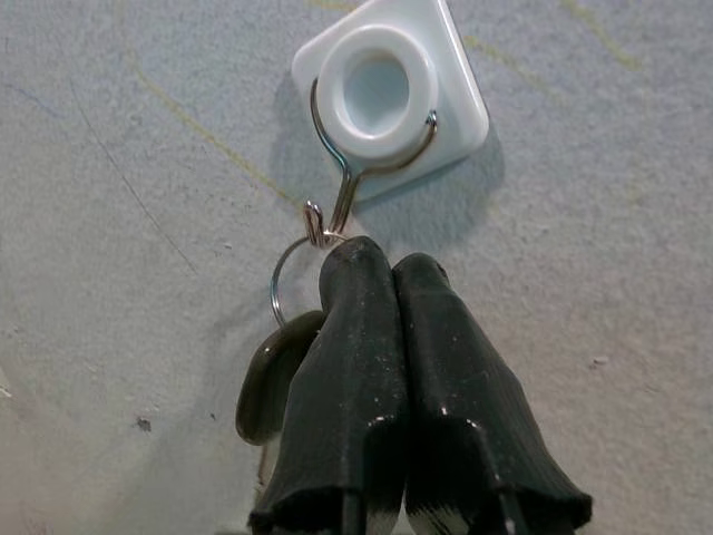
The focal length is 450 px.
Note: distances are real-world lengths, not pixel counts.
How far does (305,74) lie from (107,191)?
91 millimetres

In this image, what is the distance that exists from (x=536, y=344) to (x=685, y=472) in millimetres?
43

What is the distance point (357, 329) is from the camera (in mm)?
73

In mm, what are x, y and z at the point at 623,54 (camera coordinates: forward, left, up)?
(90, -53, 42)

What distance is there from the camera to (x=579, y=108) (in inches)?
3.71

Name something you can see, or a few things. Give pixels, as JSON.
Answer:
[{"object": "dark key", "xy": [265, 392]}, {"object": "thin metal key ring", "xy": [286, 266]}]

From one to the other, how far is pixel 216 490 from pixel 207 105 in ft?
0.46

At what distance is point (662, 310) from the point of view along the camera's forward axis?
0.321ft

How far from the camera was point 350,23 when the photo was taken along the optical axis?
10.6 cm

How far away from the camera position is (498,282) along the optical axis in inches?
4.26

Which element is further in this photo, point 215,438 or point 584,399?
point 215,438

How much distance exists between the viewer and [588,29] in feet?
0.30

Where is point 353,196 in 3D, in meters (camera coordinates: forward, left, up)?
(0.116, 0.001, 0.017)

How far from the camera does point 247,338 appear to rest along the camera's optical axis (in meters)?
0.15

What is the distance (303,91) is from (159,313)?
9.8cm

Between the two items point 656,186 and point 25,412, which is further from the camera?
point 25,412

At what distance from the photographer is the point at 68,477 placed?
214 millimetres

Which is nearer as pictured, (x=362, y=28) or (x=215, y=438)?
(x=362, y=28)
